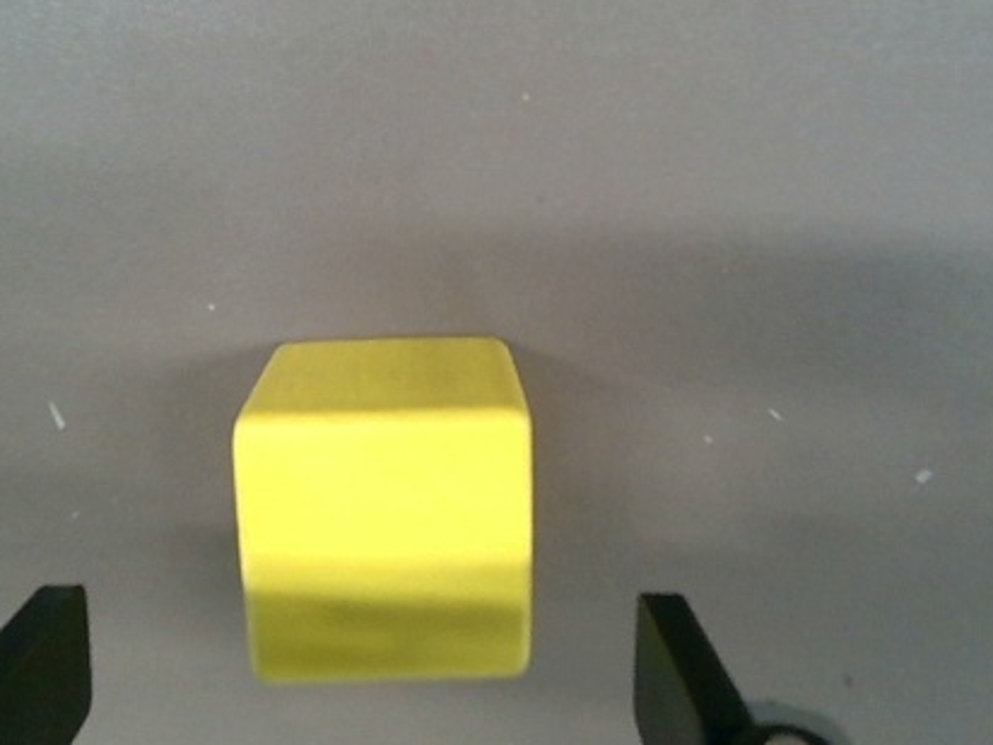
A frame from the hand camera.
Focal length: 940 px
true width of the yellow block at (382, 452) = 49 millimeters
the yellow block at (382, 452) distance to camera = 158 millimeters
